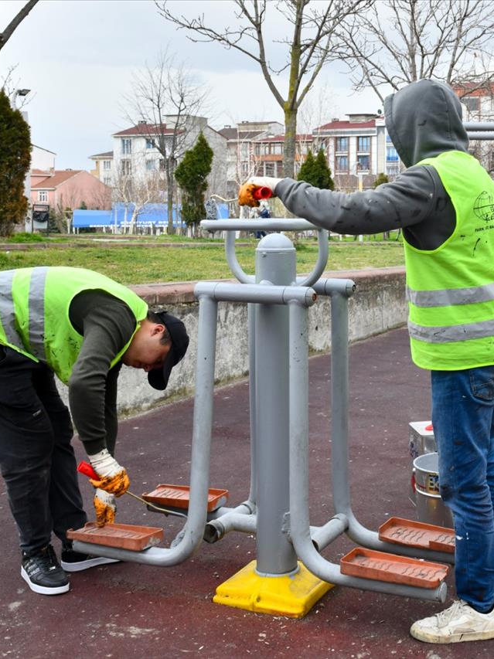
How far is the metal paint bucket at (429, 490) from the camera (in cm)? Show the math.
Opposite edges: (424, 453), (441, 526)
Real size: about 33.7 cm
Apparent size = sqrt((441 - 424)^2 + (526 - 453)^2) = 75 px
Focal length: about 910 px
Depth = focal length * real size / apparent size = 910 * 33.7 / 75 = 408.9 cm
